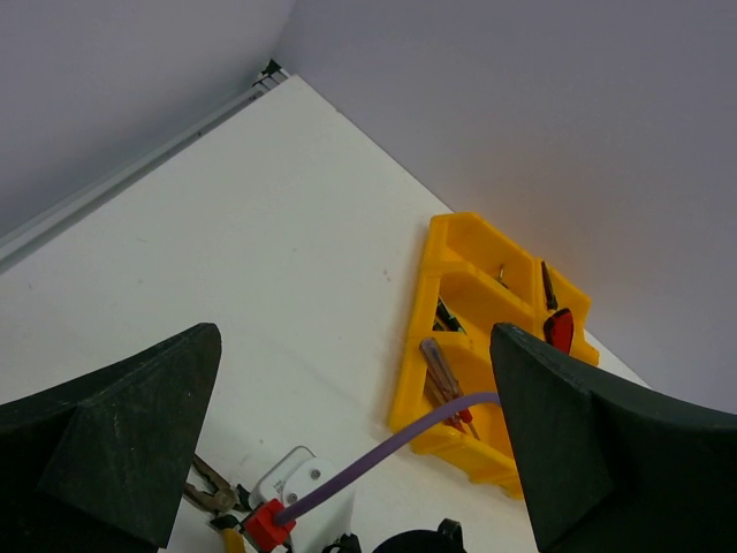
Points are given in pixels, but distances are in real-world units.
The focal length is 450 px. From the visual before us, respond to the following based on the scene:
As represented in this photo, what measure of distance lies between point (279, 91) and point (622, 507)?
0.72m

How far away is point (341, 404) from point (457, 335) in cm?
15.7

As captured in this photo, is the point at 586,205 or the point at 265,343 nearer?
the point at 265,343

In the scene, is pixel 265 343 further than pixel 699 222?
No

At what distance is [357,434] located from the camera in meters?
0.48

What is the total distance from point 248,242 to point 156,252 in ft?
0.34

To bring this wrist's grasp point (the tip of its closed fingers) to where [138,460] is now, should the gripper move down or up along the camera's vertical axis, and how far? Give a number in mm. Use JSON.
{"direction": "down", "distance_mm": 23}

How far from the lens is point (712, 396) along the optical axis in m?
0.87

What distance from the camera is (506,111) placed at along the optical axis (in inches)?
26.11

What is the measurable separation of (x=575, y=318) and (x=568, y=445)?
0.76 meters

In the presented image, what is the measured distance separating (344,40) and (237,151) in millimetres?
255

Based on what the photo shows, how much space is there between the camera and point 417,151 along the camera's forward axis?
0.75 meters

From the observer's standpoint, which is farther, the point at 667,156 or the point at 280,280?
the point at 667,156

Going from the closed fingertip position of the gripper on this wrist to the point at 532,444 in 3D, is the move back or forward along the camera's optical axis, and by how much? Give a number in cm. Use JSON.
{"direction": "back", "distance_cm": 3.7}

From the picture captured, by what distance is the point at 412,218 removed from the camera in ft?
2.36

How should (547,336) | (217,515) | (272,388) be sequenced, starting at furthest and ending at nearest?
(547,336) → (272,388) → (217,515)

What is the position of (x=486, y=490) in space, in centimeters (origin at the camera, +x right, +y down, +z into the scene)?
(13.9, 25.1, 54.1)

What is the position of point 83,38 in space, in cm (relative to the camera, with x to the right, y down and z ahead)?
(-22.3, -18.9, 34.5)

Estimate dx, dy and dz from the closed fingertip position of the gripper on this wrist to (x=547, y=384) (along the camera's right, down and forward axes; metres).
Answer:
(0.046, 0.007, -0.047)

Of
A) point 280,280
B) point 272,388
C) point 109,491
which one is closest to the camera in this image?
point 109,491

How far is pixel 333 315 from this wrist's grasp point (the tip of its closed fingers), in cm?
39.4

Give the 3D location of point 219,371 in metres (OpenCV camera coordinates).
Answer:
(-0.147, 0.086, 0.432)

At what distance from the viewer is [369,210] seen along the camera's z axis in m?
0.67

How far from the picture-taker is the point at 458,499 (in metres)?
0.51

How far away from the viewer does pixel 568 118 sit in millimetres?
641

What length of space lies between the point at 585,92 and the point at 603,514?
66.5 centimetres

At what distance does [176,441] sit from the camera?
0.12 meters
